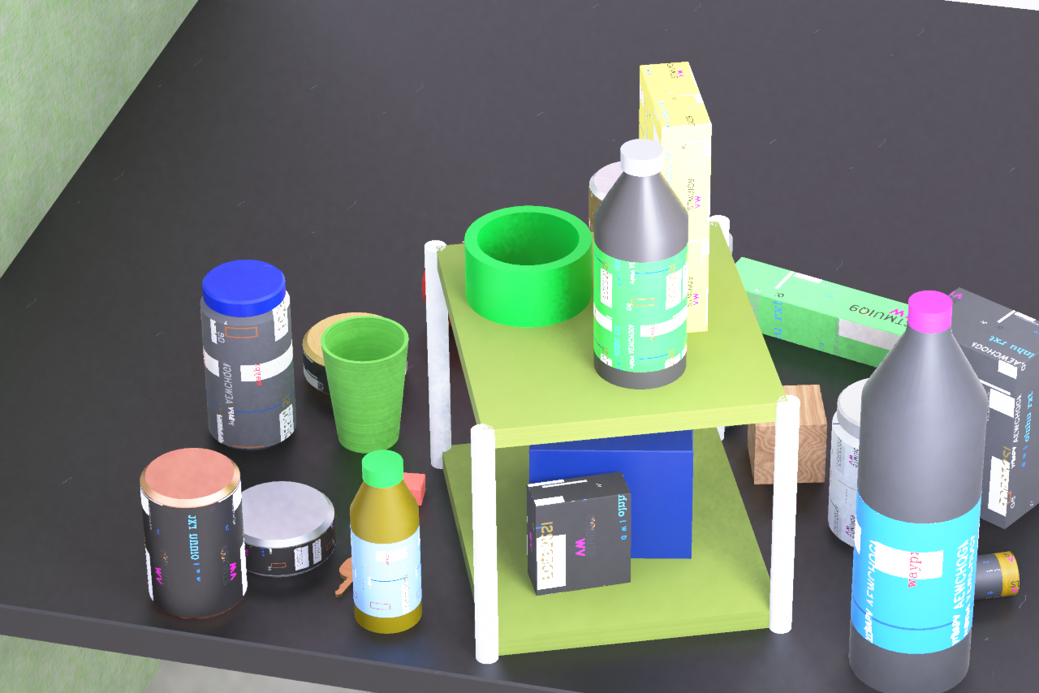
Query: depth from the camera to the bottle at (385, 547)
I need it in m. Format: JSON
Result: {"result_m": 2.64}
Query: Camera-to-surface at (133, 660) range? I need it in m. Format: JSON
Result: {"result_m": 3.61}
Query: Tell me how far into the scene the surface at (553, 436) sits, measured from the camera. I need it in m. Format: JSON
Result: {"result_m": 2.56}
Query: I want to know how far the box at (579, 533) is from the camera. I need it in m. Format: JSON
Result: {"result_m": 2.67}
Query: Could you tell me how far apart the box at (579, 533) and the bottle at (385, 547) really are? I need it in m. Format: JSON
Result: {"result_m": 0.15}
